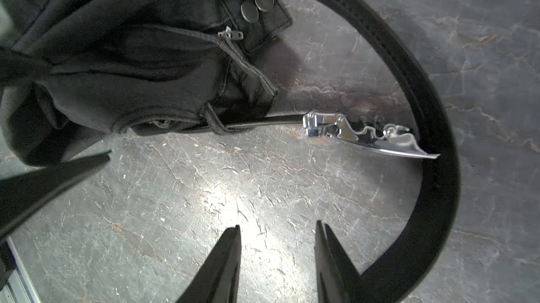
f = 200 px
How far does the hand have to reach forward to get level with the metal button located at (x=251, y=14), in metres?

0.139 metres

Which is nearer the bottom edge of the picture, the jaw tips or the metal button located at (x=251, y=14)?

the jaw tips

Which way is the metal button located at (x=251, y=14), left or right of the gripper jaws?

left

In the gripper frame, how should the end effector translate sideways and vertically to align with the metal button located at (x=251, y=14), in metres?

left by 0.022 metres, up by 0.095 metres

